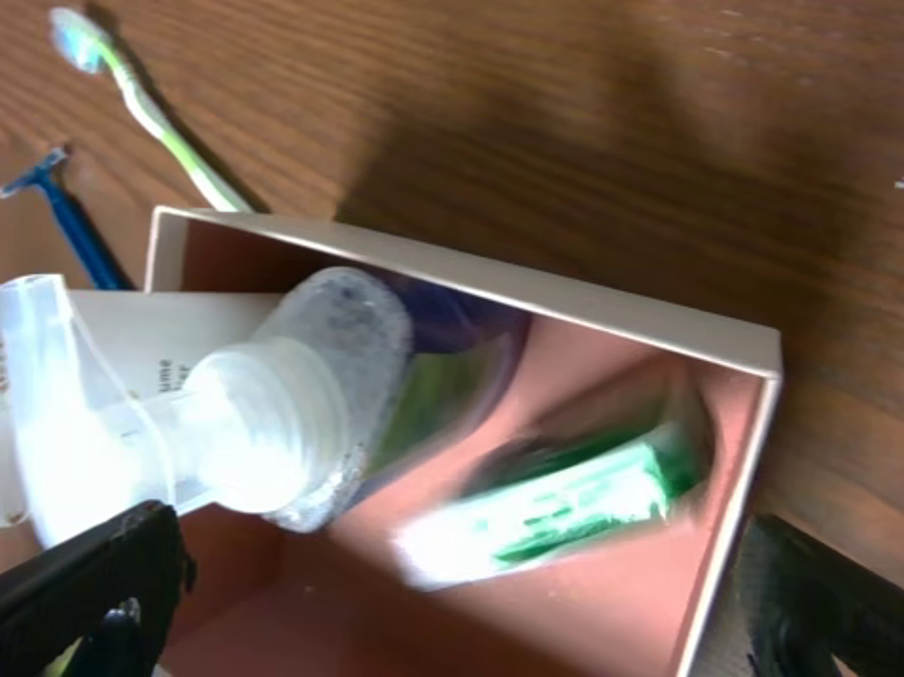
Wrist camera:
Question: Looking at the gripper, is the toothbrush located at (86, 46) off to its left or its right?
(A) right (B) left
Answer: B

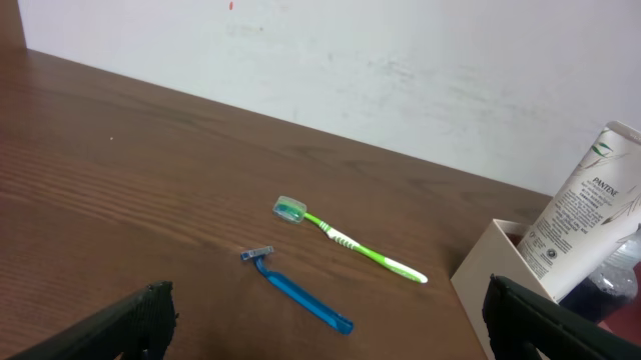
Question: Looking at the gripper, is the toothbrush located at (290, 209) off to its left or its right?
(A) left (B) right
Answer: A

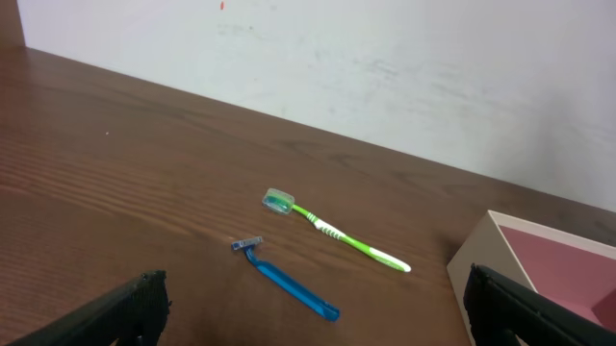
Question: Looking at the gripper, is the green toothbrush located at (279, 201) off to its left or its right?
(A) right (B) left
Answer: B

